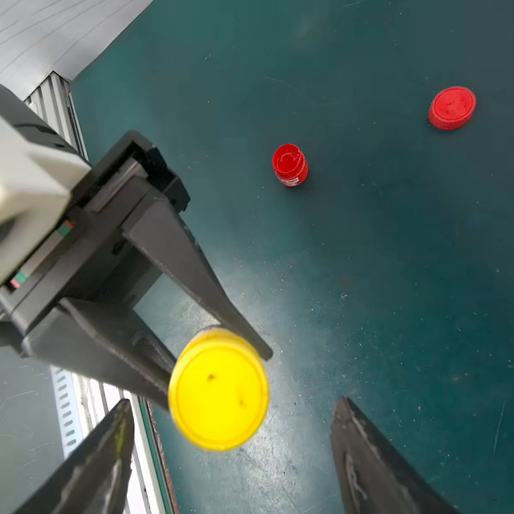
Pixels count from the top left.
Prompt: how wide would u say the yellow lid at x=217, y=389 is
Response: 3.1 cm

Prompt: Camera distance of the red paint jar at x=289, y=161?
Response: 29.9 cm

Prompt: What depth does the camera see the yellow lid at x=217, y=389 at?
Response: 9.0 cm

